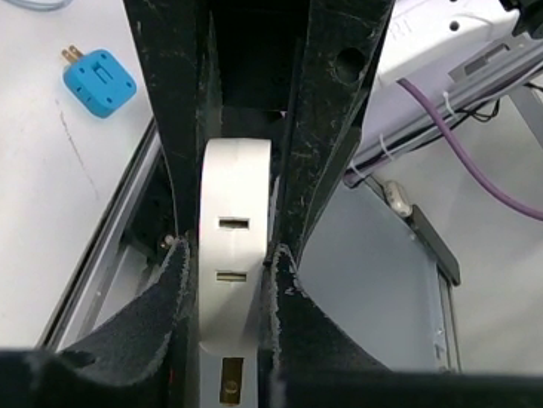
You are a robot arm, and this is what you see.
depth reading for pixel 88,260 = 46.0 cm
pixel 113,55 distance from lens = 59.8 cm
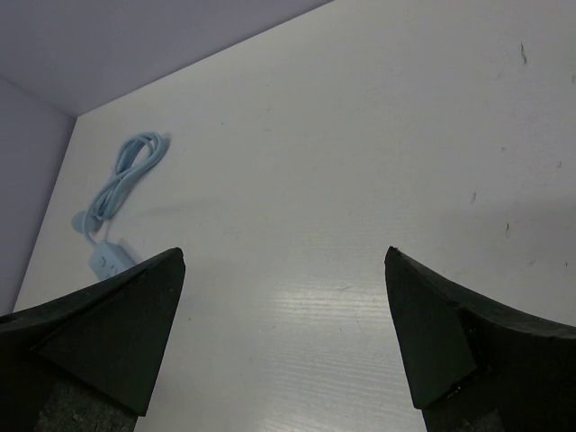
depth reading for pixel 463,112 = 31.9 cm
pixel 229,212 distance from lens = 43.8 cm
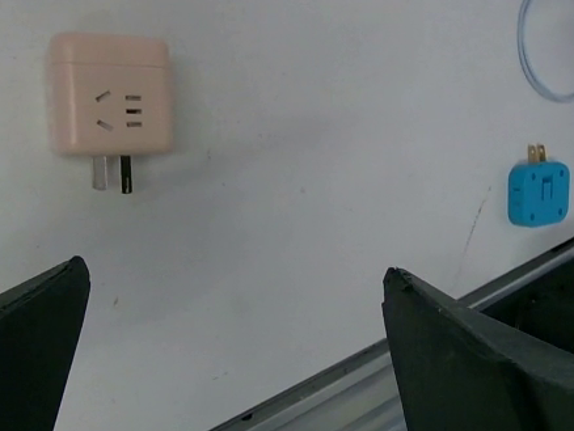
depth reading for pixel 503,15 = 44.8 cm
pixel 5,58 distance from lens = 26.3 cm
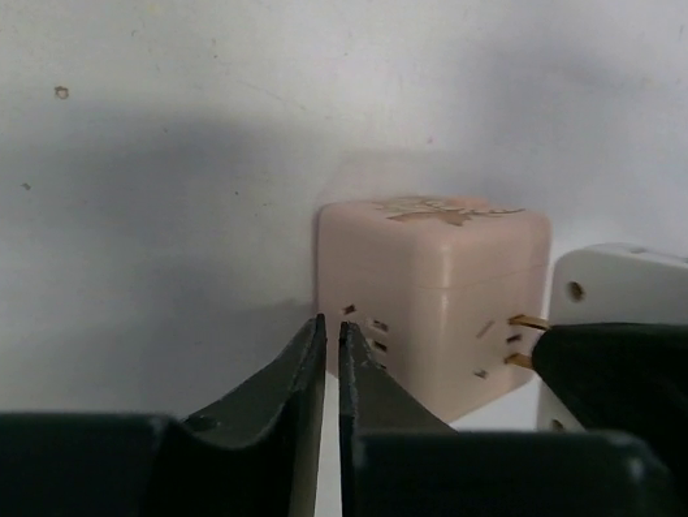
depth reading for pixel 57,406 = 13.1 cm
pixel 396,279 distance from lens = 13.5 cm
